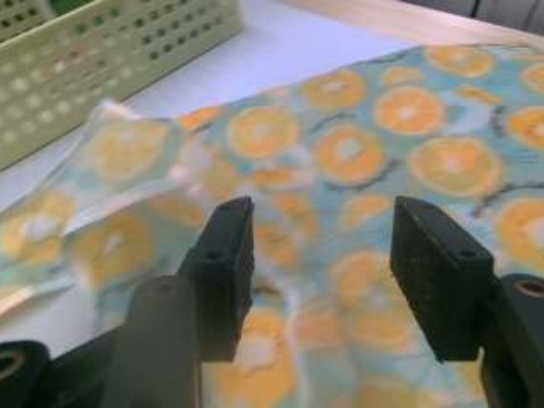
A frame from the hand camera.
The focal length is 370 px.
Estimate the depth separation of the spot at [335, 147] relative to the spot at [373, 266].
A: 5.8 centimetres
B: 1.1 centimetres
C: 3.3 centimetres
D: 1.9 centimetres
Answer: A
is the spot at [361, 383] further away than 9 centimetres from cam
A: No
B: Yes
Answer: B
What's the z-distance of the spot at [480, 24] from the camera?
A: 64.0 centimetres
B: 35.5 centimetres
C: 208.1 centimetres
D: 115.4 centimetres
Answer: B
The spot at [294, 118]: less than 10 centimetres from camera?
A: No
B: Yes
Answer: A
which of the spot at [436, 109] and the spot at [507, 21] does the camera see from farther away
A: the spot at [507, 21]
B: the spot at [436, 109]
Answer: A
